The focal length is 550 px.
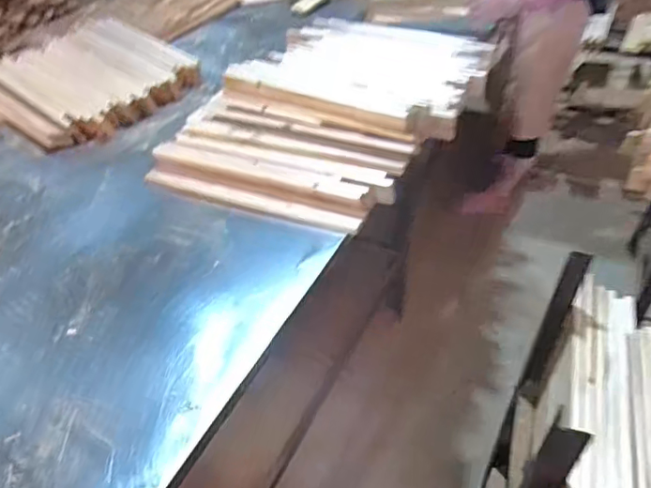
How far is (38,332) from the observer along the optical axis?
34.83 inches

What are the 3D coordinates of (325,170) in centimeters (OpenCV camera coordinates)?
(-0.1, -14.6, 108.7)

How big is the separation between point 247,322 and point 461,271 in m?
1.256

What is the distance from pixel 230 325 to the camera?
34.58 inches

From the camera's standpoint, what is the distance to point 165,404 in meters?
0.774

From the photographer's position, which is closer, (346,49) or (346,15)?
(346,49)

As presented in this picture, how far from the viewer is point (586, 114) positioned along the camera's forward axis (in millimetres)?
2310

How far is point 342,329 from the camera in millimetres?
1491

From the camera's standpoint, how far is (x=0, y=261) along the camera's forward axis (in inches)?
40.09

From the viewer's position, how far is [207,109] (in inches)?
50.41

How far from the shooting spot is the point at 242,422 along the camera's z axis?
1.322 m

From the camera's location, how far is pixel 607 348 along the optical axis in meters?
0.853

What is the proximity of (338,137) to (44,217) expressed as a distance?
2.048ft

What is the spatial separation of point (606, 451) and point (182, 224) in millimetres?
800

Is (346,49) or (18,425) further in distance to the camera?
(346,49)

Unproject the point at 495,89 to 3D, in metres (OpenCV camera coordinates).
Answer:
(0.573, -0.519, 1.844)

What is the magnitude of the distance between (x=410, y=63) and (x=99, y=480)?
1.182 meters

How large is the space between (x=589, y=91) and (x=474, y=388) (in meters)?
1.410

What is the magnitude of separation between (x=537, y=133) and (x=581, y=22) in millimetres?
348

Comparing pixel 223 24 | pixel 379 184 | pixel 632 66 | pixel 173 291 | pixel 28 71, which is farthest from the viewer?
pixel 632 66

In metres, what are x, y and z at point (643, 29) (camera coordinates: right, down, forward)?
(1.225, -0.827, 2.114)

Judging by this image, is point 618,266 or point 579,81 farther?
point 579,81

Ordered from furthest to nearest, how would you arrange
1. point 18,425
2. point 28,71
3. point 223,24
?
1. point 223,24
2. point 28,71
3. point 18,425
